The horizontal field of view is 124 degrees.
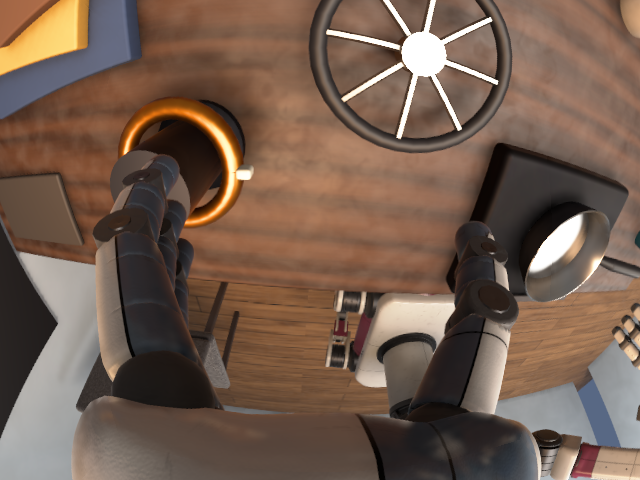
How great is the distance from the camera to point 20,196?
0.334 m

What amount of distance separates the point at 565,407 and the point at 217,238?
14.431 ft

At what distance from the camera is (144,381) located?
0.036m

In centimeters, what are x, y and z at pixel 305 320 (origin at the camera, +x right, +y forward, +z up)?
(-8.3, 165.0, -46.1)

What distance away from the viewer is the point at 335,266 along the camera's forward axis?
425 mm

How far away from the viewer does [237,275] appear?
439 millimetres

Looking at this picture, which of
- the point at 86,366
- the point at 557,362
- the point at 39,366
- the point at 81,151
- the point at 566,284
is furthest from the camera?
the point at 557,362

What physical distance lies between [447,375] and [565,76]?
1.345 ft

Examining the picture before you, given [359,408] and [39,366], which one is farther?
[359,408]

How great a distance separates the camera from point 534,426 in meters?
2.291

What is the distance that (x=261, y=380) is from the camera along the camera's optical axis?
213.0cm

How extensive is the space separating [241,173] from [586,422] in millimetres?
4657

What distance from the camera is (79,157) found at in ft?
1.037

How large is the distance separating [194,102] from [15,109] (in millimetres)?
341

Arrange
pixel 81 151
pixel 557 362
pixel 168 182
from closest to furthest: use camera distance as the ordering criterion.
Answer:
pixel 168 182 → pixel 81 151 → pixel 557 362

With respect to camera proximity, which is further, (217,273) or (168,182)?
(217,273)

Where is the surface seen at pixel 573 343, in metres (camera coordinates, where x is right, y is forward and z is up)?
(2.482, 2.014, -1.014)

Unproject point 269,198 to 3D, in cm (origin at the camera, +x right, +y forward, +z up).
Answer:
(-6.3, 36.1, 5.2)

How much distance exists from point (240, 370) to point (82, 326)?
4.459ft

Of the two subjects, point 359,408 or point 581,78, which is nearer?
point 581,78

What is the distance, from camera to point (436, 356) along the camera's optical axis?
3.01 inches

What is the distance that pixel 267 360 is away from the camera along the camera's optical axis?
1934 millimetres

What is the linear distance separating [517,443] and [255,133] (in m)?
0.335
